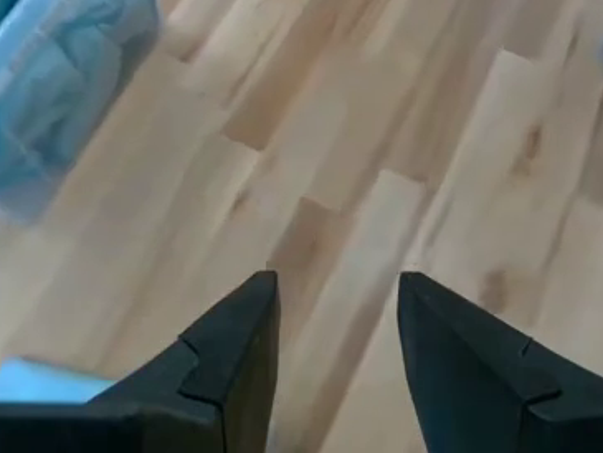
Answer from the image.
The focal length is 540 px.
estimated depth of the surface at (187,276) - 15.2 inches
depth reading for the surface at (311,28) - 17.8 inches
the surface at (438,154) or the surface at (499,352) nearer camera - the surface at (499,352)
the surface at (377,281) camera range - 15.1 inches
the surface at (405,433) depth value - 13.9 inches
